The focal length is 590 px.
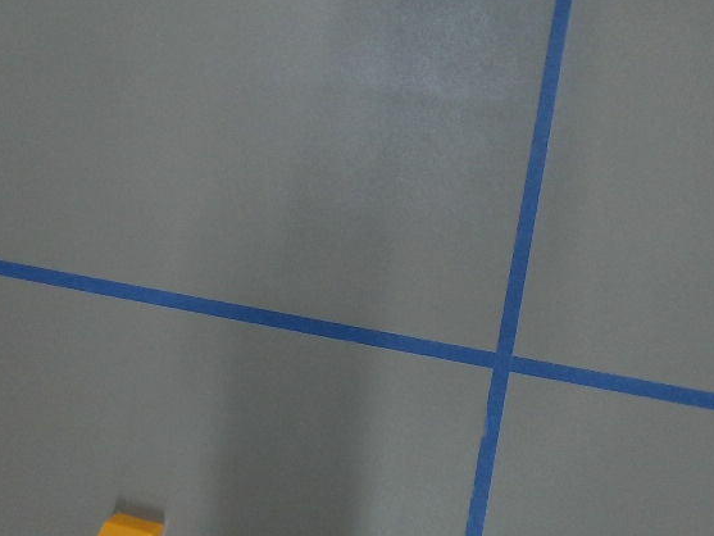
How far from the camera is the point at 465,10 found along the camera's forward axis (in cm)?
39.0

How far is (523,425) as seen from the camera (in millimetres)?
361

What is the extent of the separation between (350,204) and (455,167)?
0.07 metres

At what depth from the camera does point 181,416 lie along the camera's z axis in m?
0.37

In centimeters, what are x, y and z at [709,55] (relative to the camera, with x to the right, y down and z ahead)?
(22.1, -13.3, 37.9)

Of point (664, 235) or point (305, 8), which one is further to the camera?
point (305, 8)

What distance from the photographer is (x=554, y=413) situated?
1.183ft

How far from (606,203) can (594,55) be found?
0.10 m

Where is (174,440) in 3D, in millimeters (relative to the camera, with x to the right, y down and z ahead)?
(-115, 109, 370)

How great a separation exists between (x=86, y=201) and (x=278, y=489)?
225mm

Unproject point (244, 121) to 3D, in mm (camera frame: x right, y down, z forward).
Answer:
(-74, -96, 390)

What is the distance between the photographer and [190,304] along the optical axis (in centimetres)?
37.9

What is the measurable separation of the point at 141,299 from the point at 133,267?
2.2 cm

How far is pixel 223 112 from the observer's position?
15.40 inches

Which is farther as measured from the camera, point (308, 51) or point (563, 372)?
point (308, 51)

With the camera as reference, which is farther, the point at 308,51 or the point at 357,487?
the point at 308,51

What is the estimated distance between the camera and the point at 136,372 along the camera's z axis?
37.6 cm

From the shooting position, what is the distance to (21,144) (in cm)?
39.6

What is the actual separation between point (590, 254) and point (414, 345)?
122mm

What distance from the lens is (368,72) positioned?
389 millimetres

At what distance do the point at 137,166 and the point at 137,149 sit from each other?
11mm
